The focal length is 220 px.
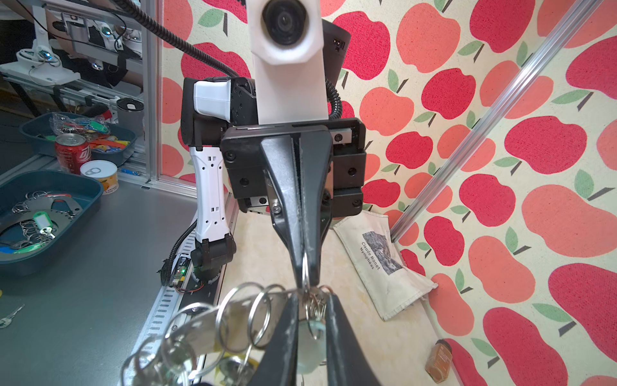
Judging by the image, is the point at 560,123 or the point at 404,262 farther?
the point at 404,262

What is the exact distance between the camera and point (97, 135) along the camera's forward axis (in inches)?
28.64

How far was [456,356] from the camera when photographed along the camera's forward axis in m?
0.69

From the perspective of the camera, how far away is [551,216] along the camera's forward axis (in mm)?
569

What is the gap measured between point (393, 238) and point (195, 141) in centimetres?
93.6

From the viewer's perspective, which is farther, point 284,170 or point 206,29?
point 206,29

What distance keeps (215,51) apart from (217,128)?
0.841 feet

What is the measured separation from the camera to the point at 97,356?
394mm

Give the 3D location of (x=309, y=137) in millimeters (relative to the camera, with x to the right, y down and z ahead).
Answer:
(-1, -28, 138)

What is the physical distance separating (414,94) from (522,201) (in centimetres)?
43.2

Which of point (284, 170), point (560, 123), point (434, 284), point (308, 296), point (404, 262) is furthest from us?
point (404, 262)

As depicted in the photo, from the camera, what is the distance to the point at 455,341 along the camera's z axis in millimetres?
707

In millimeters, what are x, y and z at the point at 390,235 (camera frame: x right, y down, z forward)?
(386, 232, 1054)

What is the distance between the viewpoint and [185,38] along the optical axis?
556 mm

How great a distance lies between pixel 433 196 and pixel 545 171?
345 millimetres

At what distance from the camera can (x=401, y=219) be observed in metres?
1.01

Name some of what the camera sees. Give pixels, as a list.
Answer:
- keys (309,351)

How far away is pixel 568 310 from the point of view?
1.656 feet
